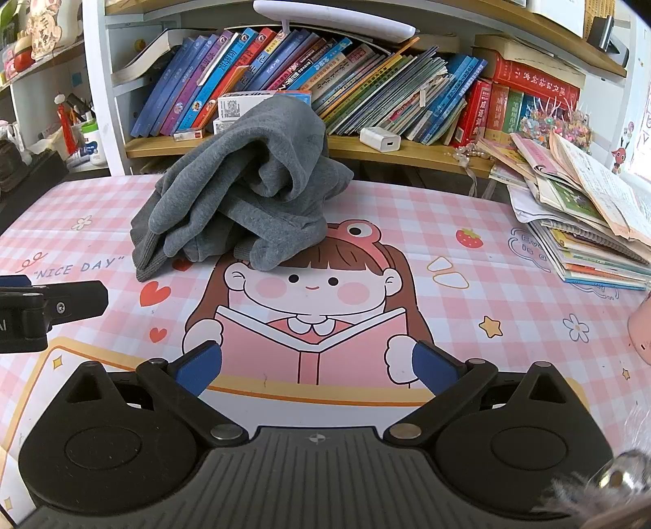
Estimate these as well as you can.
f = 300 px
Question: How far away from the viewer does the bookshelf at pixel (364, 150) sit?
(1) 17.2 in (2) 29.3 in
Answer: 1

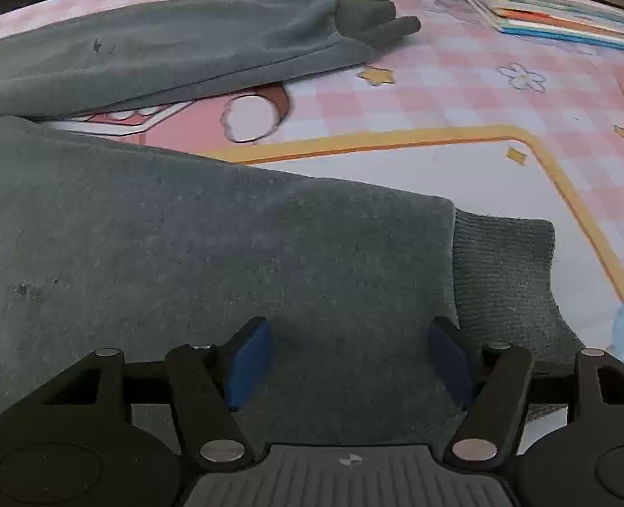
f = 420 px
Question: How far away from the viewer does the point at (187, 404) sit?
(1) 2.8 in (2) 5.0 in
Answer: 1

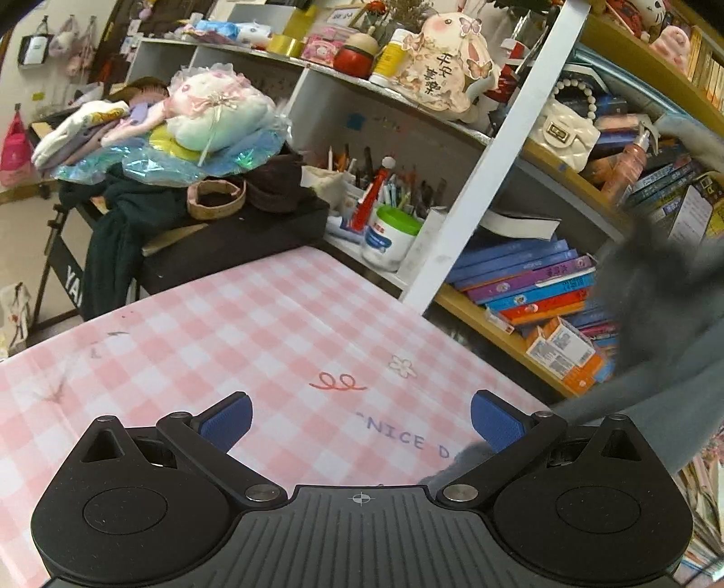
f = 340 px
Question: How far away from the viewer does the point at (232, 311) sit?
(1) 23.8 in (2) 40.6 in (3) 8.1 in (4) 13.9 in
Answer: 4

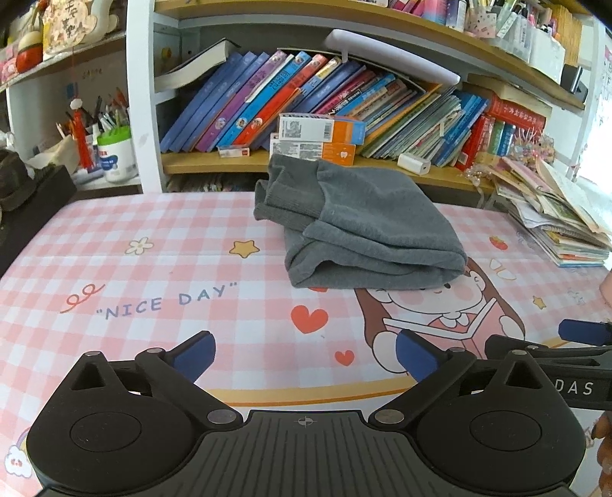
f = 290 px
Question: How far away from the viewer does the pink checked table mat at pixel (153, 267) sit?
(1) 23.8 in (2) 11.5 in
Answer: 2

